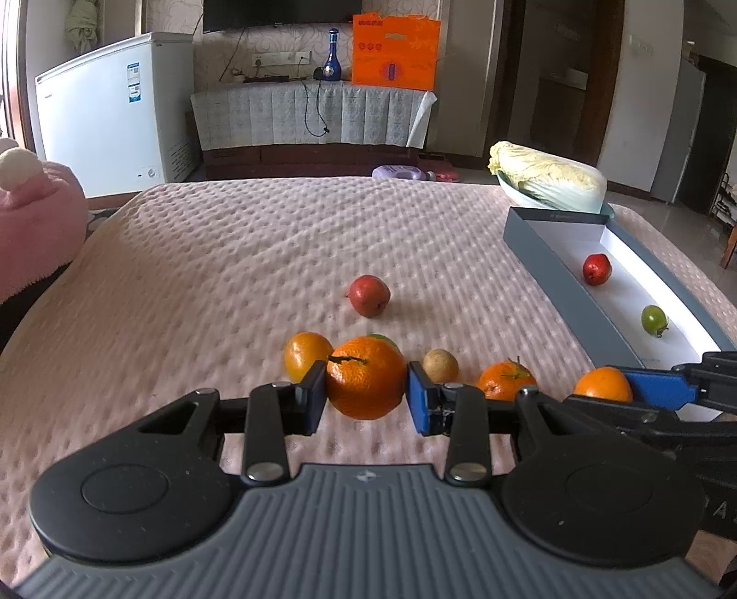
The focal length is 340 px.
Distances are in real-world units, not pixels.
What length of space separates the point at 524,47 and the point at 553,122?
844 millimetres

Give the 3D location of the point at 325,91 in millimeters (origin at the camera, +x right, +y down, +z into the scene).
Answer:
(-206, -958, 1468)

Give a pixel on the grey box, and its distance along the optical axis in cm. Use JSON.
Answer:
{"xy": [553, 258], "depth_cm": 28.8}

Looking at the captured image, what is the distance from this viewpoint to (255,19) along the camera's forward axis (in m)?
1.44

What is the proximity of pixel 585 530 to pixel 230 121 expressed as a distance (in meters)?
1.89

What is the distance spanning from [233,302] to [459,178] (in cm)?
194.0

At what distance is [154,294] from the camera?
0.880 feet

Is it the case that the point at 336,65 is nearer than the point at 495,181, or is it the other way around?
the point at 336,65

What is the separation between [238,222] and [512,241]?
1.039ft

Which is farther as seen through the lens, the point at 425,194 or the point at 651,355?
the point at 425,194

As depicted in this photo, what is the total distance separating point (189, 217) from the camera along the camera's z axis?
38.6cm

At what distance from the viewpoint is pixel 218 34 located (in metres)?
1.50

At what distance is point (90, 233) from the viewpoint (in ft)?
1.09

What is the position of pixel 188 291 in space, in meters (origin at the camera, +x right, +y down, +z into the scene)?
(-0.159, 0.002, 0.276)

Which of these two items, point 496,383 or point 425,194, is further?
point 425,194

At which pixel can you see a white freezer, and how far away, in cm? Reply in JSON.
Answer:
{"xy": [115, 111], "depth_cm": 116.0}

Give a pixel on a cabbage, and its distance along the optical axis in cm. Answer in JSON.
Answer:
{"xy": [548, 180], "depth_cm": 44.6}

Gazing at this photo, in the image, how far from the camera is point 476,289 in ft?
1.01

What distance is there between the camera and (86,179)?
1.33 metres

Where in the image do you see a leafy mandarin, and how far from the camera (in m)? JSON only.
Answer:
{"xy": [507, 380], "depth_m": 0.188}

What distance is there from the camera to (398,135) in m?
1.64

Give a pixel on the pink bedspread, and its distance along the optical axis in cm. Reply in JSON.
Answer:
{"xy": [277, 258], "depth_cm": 32.3}

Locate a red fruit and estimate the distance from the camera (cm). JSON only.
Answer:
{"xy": [597, 270], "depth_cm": 30.4}
